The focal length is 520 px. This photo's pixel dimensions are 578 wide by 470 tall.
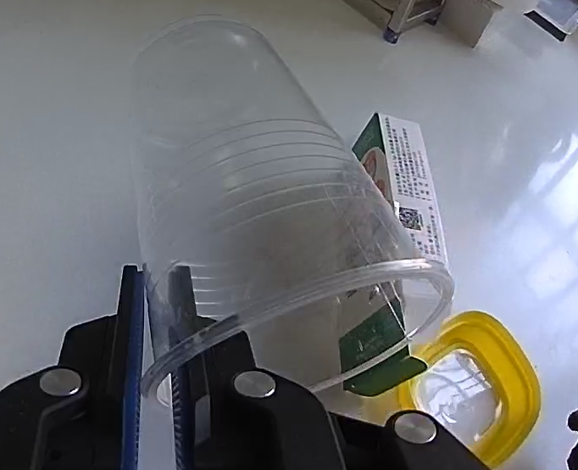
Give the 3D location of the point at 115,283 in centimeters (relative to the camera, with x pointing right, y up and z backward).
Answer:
(-7.4, -2.2, -21.6)

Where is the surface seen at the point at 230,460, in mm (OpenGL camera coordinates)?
(-7, -35, -75)

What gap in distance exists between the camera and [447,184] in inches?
12.40

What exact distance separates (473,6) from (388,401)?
340mm

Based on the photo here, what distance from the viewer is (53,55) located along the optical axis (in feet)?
0.903

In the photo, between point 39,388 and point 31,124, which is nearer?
point 39,388

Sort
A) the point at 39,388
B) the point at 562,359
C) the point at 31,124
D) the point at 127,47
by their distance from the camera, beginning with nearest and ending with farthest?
the point at 39,388 → the point at 31,124 → the point at 562,359 → the point at 127,47

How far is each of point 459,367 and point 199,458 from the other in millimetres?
202

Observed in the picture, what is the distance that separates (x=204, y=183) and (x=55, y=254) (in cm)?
13.7

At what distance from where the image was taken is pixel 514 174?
343 mm

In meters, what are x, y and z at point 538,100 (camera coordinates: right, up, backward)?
(0.228, 0.106, -0.415)

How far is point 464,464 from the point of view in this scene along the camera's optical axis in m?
0.071

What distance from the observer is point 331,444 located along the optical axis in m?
0.075

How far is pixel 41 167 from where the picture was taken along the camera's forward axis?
233 millimetres

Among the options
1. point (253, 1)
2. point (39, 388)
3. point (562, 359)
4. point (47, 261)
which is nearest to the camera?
point (39, 388)

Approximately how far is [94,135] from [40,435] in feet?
0.706

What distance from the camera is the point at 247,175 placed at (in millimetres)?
108

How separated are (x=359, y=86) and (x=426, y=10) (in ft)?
0.400

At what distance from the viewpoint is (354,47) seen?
0.367 meters

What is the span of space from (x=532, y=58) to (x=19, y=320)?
49.0 centimetres

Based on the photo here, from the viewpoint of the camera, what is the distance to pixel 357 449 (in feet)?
0.270

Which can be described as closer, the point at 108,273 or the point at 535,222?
the point at 108,273
